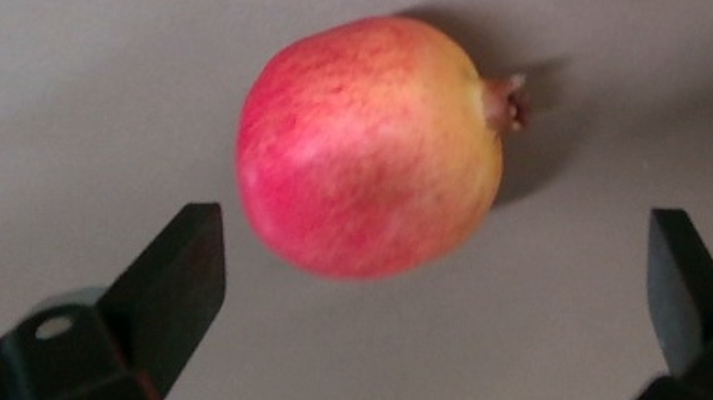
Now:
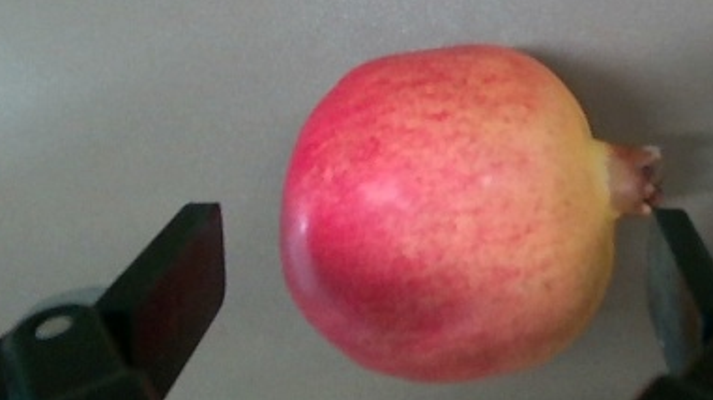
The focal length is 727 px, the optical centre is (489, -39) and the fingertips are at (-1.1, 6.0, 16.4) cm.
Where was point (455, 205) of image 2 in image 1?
[358, 154]
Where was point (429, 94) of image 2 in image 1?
[329, 73]
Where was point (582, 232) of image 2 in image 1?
[462, 153]
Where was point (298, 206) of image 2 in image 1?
[246, 172]
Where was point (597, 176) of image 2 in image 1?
[473, 108]
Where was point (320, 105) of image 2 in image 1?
[252, 90]
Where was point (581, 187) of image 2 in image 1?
[457, 120]
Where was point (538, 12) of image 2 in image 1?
out of view
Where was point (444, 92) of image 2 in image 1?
[340, 69]
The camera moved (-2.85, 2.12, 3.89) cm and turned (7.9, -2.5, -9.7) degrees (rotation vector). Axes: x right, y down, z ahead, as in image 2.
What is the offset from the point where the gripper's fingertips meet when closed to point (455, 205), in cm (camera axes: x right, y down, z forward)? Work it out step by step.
Match in image 1: (358, 154)
Lens distortion: small
Without the rotation = (358, 154) rotated by (-7.9, 2.5, 9.7) degrees = (345, 240)
Shift in x = 345 - 455 = -110 px
Pixels from centre = 345 - 489 = -144 px
Depth = (focal length * move right - pixels from centre * move ahead) / shift = (727 * (-2.85) - (-144) * 3.89) / (-110) = (-2071.95 - (-560.16)) / (-110) = -1511.79 / (-110) = 13.7 cm
Right of the camera = (x - centre x) * depth / focal length = (455 - 489) * 13.7 / 727 = -0.6 cm
Down from the camera = (y - centre y) * depth / focal length = (205 - (-39)) * 13.7 / 727 = 4.6 cm
Offset = (right, down, depth) - fingertips = (-0.6, 4.6, 13.7) - (-1.1, 6.0, 16.4) = (0.5, -1.4, -2.7) cm
Between the fingers? maybe
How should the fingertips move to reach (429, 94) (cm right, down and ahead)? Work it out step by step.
Match in image 1: (329, 73)
Lens distortion: small
Without the rotation = (329, 73) rotated by (-7.9, 2.5, 9.7) degrees = (332, 150)
Shift in x = 332 - 429 = -97 px
Pixels from centre = 332 - 489 = -157 px
Depth = (focal length * move right - pixels from centre * move ahead) / shift = (727 * (-2.85) - (-157) * 3.89) / (-97) = (-2071.95 - (-610.73)) / (-97) = -1461.22 / (-97) = 15.1 cm
Right of the camera = (x - centre x) * depth / focal length = (429 - 489) * 15.1 / 727 = -1.2 cm
Down from the camera = (y - centre y) * depth / focal length = (94 - (-39)) * 15.1 / 727 = 2.8 cm
Offset = (right, down, depth) - fingertips = (-1.2, 2.8, 15.1) - (-1.1, 6.0, 16.4) = (-0.1, -3.2, -1.3) cm
Between the fingers? no
